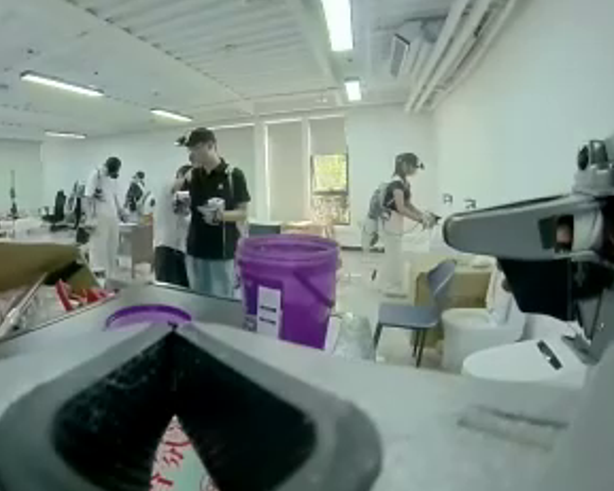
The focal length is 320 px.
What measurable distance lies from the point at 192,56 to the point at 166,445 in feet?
12.599

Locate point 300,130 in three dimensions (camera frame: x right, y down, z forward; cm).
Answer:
(-3.0, -174.8, 491.3)

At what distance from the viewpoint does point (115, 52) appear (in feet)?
8.164

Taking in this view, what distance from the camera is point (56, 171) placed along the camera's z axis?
380.4 cm

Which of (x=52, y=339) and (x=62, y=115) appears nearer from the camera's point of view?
(x=52, y=339)

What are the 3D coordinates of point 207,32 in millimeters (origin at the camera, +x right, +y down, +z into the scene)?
(-831, -2051, 2576)

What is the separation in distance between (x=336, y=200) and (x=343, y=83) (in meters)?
1.788

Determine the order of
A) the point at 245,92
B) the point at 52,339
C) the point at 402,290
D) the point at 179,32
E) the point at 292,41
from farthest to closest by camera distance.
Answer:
the point at 245,92, the point at 402,290, the point at 292,41, the point at 179,32, the point at 52,339

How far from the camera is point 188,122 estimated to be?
446.2 cm

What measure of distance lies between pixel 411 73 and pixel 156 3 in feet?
10.699

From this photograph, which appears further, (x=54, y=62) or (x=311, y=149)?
(x=311, y=149)

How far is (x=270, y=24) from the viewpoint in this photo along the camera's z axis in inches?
101.65

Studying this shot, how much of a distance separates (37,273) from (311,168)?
15.056ft

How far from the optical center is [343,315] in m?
0.681

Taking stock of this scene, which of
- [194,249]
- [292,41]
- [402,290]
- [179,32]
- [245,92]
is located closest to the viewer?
[194,249]

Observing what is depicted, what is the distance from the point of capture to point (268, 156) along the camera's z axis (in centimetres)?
499.3

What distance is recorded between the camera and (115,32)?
6.923 ft

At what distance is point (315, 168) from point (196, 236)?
3.361m

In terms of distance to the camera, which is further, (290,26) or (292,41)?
(292,41)

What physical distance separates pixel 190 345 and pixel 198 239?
209.6cm

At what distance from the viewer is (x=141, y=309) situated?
0.586 m

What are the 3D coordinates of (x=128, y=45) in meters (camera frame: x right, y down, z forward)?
(-1.643, -1.975, 2.408)

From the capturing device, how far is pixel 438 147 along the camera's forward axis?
505.7 centimetres
